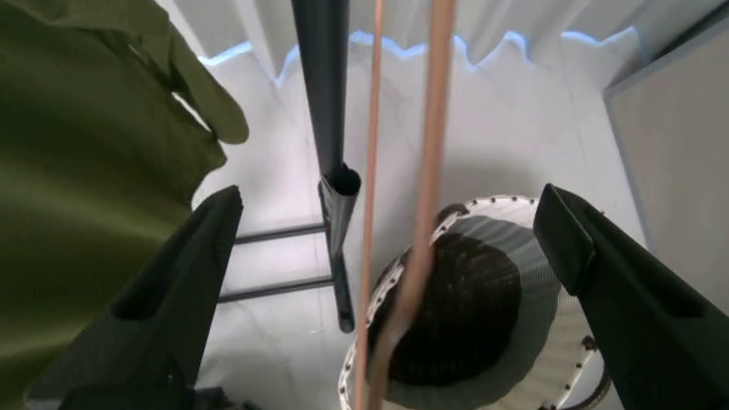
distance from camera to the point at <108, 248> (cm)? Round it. Looks like 36 cm.
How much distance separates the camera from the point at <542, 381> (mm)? Around 659 mm.
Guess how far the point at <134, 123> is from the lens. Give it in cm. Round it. Approximately 39 cm.
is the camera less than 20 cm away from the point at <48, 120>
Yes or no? no
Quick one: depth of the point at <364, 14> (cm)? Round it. I'd say 104 cm.
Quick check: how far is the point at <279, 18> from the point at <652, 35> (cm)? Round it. approx 119 cm
